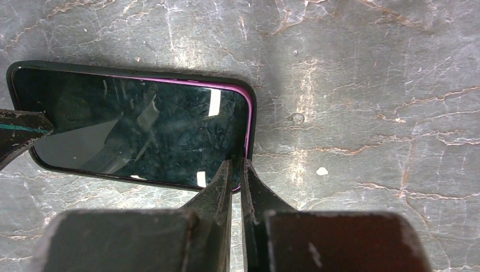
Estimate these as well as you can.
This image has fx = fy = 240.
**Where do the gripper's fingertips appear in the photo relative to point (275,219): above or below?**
above

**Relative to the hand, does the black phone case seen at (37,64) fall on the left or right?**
left

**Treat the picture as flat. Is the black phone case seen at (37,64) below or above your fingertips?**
above

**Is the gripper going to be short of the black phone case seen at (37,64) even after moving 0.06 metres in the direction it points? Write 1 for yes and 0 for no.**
0

